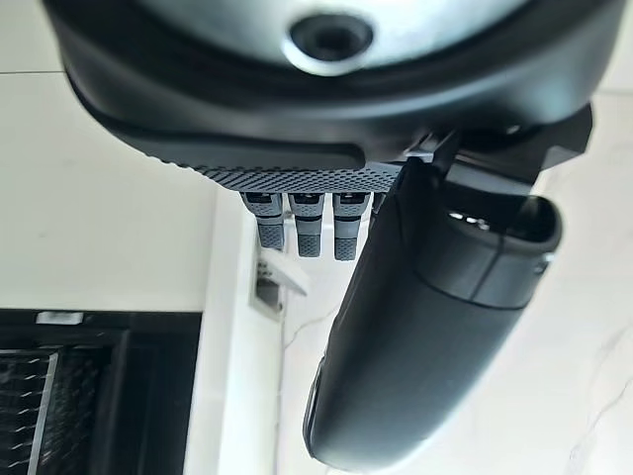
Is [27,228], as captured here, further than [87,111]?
Yes

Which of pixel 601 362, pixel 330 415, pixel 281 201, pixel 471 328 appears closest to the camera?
pixel 471 328

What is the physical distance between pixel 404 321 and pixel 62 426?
53.2 cm

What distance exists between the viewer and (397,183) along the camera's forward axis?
6.5 centimetres

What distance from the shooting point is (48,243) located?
43.5 centimetres

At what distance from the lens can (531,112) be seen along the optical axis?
0.052 metres

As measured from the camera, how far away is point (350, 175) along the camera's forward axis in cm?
9.5

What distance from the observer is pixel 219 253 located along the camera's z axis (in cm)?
40.5

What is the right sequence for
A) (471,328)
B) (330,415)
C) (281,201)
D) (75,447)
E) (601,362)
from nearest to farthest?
(471,328) → (330,415) → (281,201) → (75,447) → (601,362)

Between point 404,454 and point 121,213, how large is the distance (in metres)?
0.504

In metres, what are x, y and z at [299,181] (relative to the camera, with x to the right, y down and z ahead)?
(-0.010, -0.023, 0.102)

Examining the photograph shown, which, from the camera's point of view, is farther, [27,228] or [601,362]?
[601,362]

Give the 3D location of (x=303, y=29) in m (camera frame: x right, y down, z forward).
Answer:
(-0.004, -0.033, 0.046)

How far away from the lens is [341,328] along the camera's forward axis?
78 mm

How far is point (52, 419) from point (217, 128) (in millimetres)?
536

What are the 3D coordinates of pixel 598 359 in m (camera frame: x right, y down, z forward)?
(0.722, 0.299, 0.800)

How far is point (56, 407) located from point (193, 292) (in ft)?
0.740

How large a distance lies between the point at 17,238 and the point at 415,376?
23.68 inches

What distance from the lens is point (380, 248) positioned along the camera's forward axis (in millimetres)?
66

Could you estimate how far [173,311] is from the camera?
40.9 centimetres

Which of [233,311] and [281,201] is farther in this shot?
[233,311]

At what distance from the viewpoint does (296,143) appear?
0.198ft

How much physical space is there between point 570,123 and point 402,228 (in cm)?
3.5
